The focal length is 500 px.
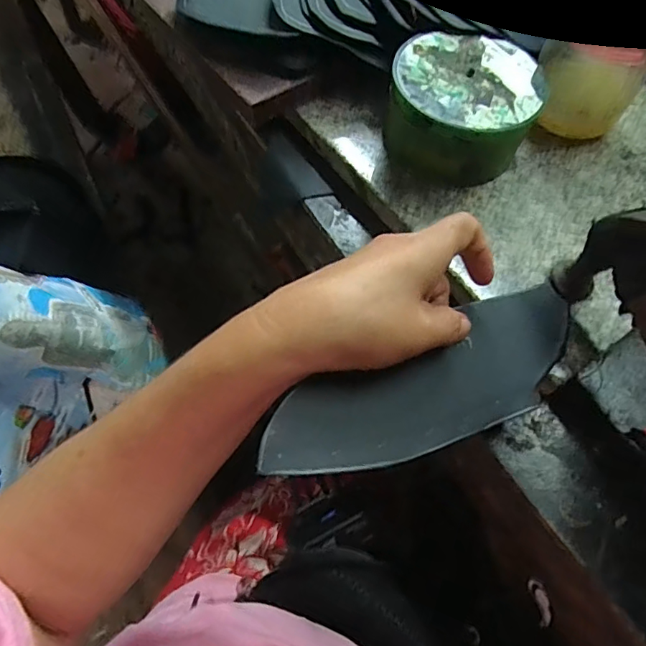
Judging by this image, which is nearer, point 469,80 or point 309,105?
point 469,80

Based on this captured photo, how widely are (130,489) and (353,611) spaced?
0.183m

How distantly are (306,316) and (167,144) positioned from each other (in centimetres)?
132.1

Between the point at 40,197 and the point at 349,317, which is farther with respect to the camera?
the point at 40,197

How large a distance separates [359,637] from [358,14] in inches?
17.14

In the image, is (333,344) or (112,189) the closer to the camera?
(333,344)

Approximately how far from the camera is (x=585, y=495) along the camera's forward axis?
28.0 centimetres

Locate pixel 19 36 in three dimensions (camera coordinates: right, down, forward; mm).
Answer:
(-502, -473, 823)

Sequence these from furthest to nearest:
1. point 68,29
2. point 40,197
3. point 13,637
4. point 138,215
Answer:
point 68,29
point 138,215
point 40,197
point 13,637

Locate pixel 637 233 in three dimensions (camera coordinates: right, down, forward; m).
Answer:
(0.168, -0.048, 0.267)

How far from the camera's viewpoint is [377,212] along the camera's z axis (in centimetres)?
35.8

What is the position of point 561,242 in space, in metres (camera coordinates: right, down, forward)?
(0.163, -0.055, 0.342)

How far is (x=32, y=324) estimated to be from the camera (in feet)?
1.265

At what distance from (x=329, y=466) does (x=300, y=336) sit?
0.196 feet

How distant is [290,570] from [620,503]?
0.213 metres

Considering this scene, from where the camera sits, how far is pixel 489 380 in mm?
279

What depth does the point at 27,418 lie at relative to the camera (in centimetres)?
43.5

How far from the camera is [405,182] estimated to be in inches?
14.15

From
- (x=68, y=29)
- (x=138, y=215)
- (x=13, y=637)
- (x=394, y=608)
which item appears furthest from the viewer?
(x=68, y=29)

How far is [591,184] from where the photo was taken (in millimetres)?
369

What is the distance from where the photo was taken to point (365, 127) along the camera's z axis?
385 millimetres

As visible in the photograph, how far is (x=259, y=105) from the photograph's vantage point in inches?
14.43

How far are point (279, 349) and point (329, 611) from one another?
217 millimetres
